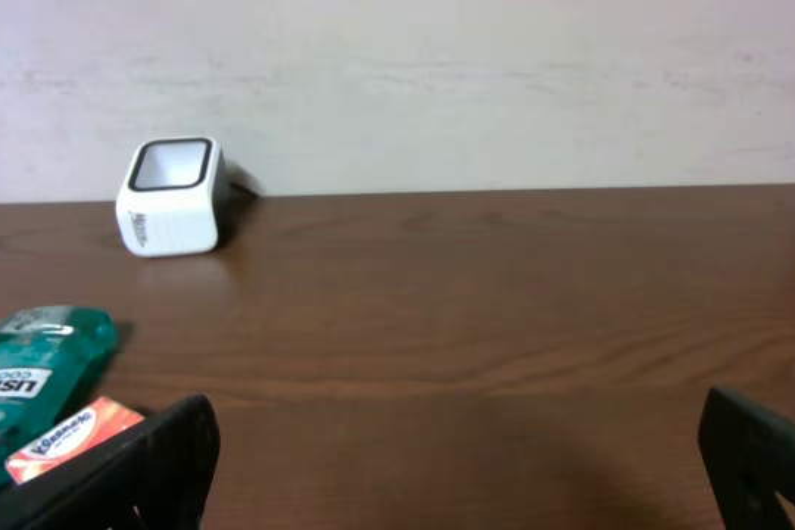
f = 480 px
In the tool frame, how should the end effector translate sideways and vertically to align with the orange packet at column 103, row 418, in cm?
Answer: 19.5 cm to the left, then 11.8 cm down
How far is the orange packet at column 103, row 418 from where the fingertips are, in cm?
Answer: 26.3 cm
